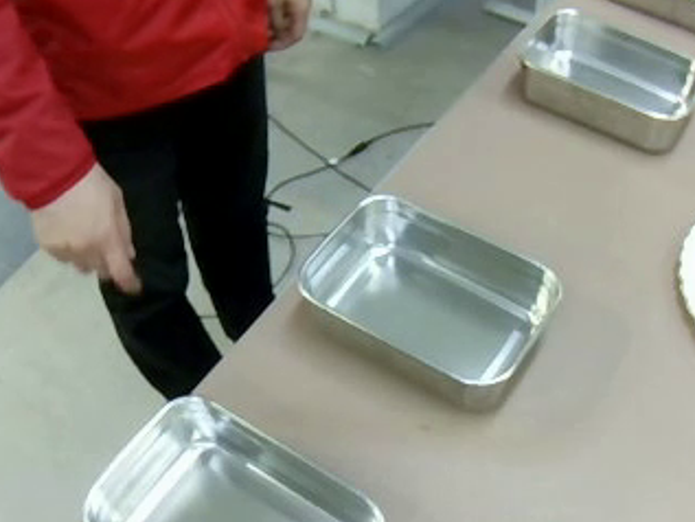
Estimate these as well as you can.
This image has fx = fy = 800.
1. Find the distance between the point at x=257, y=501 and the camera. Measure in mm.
545
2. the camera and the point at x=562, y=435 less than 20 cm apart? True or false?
False.
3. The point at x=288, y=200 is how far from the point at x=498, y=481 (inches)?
59.7
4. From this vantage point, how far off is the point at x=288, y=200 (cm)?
201.4
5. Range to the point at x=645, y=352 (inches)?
24.4
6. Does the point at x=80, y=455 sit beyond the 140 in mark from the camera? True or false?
False.
